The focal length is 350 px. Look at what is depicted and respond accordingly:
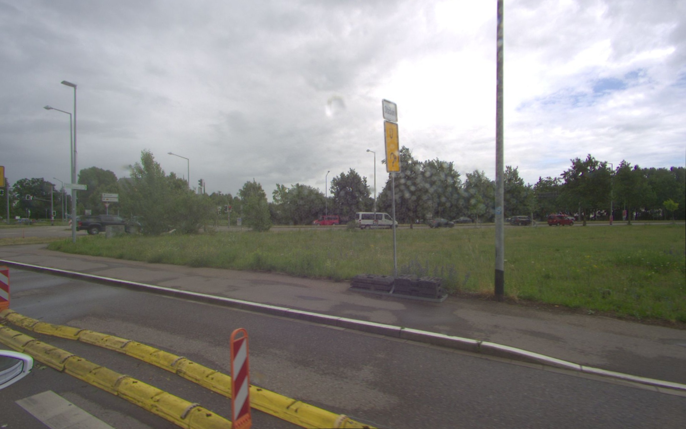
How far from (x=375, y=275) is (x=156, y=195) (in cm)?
2263

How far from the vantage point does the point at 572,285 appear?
22.7ft

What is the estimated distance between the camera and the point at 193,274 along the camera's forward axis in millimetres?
9210

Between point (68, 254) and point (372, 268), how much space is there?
13041mm

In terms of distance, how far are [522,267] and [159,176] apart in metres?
25.4

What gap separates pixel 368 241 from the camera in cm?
2191

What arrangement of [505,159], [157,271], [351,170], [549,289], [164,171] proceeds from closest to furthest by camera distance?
[505,159]
[549,289]
[157,271]
[164,171]
[351,170]

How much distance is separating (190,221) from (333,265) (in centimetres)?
2107

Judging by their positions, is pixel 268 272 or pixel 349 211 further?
pixel 349 211

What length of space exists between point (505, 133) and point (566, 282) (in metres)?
3.32

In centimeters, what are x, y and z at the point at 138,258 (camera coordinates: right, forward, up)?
(-718, 1225, -127)

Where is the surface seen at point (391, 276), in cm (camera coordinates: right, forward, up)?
(111, 816, -123)

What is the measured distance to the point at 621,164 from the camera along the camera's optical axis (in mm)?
56853

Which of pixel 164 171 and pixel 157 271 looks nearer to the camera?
pixel 157 271

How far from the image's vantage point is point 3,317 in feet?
63.8

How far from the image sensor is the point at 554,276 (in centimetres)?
734

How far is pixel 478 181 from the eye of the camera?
7669cm

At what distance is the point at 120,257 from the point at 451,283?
11.9 meters

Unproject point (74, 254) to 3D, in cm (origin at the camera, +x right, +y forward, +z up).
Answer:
(-1090, 1423, -129)

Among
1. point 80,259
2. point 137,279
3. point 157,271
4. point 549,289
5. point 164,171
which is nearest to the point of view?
point 549,289

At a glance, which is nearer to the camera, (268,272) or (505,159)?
(505,159)

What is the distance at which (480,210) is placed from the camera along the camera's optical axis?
158 ft

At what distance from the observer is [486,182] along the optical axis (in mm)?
78149
